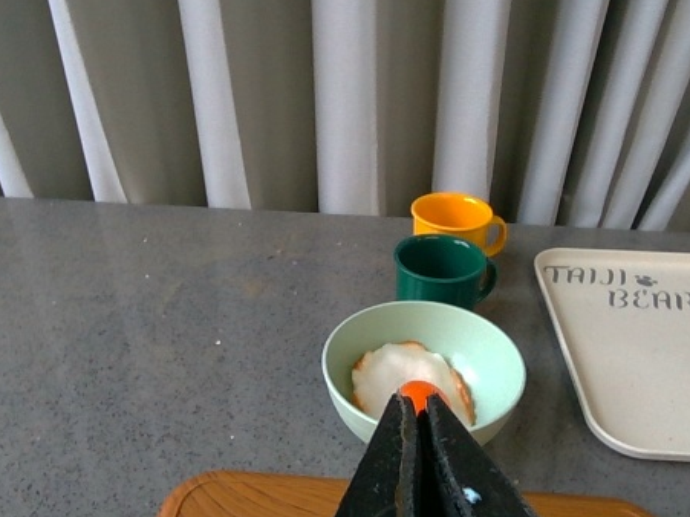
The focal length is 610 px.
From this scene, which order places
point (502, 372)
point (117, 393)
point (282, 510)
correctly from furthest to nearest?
1. point (117, 393)
2. point (502, 372)
3. point (282, 510)

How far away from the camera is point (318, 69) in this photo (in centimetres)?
61.7

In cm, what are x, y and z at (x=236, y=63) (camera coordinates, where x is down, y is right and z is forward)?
(-19.0, -10.6, 60.6)

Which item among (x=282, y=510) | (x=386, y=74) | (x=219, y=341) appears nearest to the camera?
(x=282, y=510)

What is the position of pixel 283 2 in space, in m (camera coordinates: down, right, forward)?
(-0.252, -0.060, 0.612)

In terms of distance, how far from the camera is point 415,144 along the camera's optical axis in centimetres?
67.5

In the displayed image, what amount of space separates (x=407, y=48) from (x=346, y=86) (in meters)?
0.07

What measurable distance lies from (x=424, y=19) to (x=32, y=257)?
0.46 m

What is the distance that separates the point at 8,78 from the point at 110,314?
0.31 meters

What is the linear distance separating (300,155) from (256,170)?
55 millimetres

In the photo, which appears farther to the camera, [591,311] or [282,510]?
[591,311]

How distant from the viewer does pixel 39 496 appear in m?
0.36

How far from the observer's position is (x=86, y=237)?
0.66m

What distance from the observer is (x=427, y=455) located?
82mm

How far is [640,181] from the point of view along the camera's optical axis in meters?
0.64

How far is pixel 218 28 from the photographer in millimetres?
580

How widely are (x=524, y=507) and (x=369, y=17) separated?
554 mm

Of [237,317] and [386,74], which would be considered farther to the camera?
[386,74]

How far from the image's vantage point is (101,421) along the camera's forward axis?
1.365 feet

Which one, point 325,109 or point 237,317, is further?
point 325,109

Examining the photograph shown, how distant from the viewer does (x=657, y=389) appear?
438mm

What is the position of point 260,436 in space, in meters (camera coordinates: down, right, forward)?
(0.119, -0.056, 0.403)

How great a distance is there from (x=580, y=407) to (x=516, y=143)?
1.105 feet
